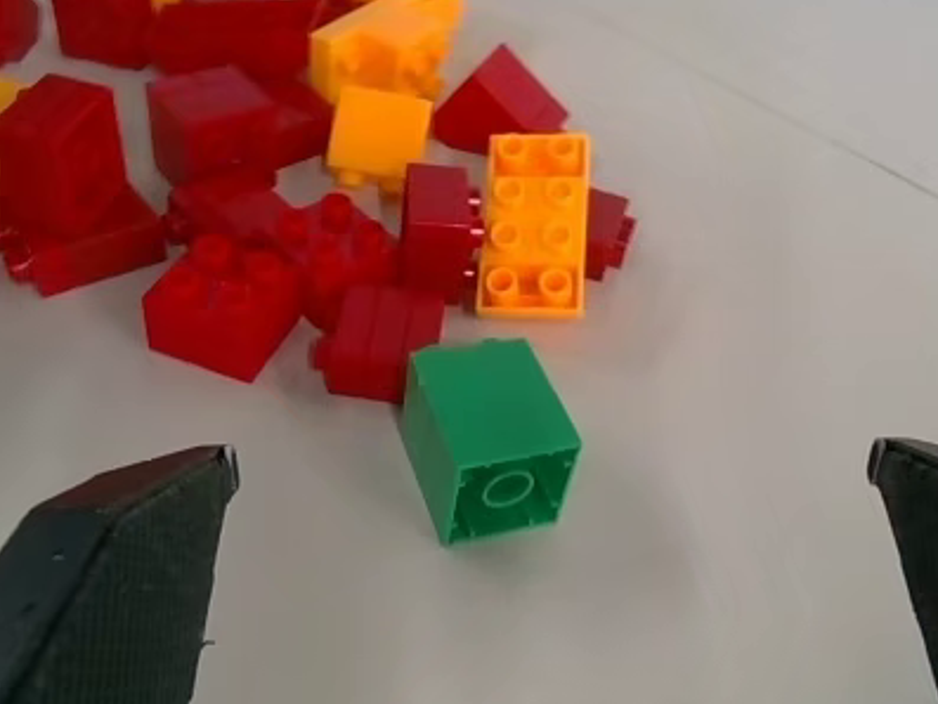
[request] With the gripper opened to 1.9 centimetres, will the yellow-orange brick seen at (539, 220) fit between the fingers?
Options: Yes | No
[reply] No
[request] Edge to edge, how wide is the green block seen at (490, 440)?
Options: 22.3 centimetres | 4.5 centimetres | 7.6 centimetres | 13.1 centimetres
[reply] 4.5 centimetres
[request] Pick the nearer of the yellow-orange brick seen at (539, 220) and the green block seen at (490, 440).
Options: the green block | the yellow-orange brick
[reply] the green block
